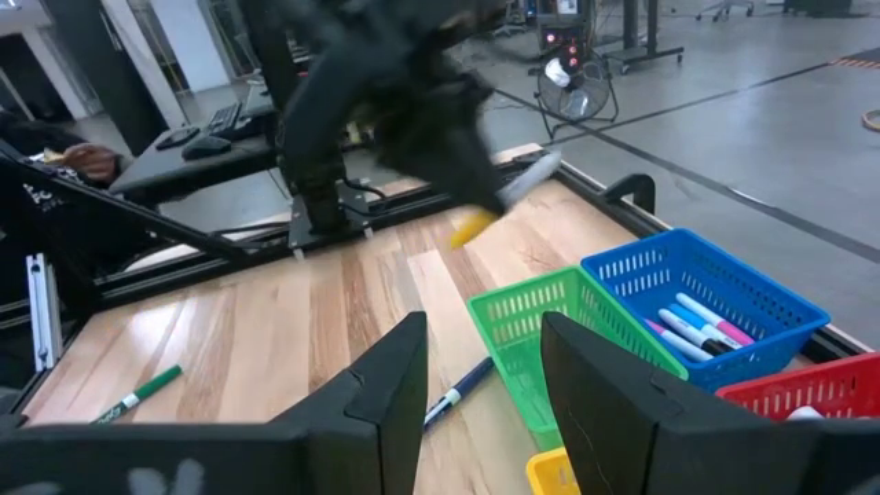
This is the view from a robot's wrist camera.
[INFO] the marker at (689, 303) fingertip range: 37 cm
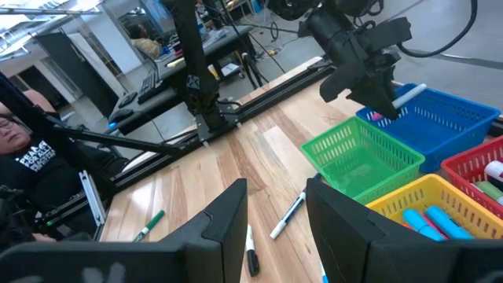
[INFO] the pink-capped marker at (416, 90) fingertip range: 37 cm
